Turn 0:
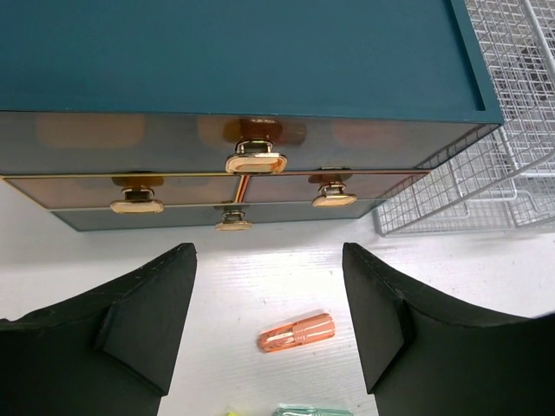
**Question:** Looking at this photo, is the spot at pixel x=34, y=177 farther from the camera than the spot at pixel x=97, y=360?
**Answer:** Yes.

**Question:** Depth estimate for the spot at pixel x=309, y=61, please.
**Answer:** Approximately 8.1 in.

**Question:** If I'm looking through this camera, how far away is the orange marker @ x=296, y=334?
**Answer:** 14.4 in, roughly.

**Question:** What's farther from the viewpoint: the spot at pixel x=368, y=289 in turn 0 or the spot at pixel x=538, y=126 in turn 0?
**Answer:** I'd go with the spot at pixel x=538, y=126 in turn 0.

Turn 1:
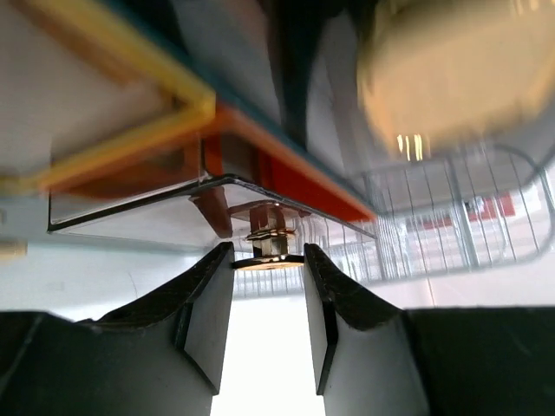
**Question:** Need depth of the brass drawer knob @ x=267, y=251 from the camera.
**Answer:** Looks like 5.4 in.

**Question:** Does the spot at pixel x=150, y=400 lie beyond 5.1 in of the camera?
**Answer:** No.

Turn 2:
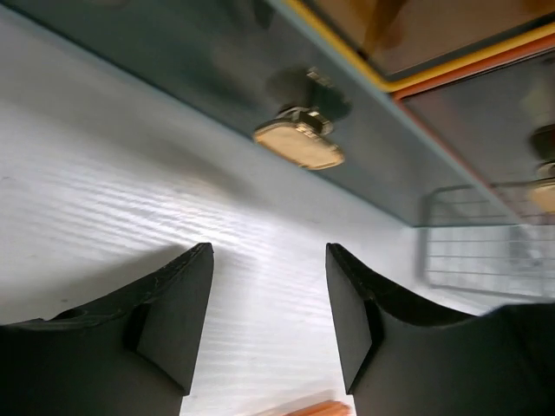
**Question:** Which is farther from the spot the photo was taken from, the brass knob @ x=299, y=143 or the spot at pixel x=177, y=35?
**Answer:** I'd go with the brass knob @ x=299, y=143.

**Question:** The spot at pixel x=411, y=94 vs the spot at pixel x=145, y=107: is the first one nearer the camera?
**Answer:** Yes.

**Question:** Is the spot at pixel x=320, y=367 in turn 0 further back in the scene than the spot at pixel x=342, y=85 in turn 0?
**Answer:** Yes.

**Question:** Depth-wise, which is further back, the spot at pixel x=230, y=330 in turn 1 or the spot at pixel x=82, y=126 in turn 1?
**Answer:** The spot at pixel x=230, y=330 in turn 1 lies farther out.

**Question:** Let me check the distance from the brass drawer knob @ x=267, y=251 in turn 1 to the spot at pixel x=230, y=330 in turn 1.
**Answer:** About 7.7 in.

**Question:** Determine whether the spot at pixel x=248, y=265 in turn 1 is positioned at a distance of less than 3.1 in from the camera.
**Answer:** No.

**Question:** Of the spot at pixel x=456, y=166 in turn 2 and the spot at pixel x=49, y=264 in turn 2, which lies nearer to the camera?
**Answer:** I'd say the spot at pixel x=49, y=264 in turn 2.

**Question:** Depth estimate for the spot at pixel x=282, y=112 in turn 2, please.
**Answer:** I'd say 5.6 in.

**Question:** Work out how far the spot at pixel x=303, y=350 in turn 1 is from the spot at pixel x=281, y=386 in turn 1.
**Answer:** Somewhere around 2.8 in.

